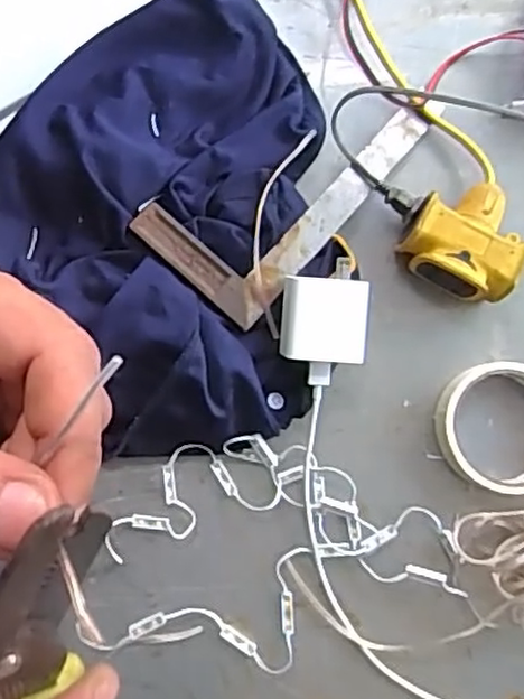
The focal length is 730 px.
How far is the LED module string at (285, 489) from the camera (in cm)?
50.7
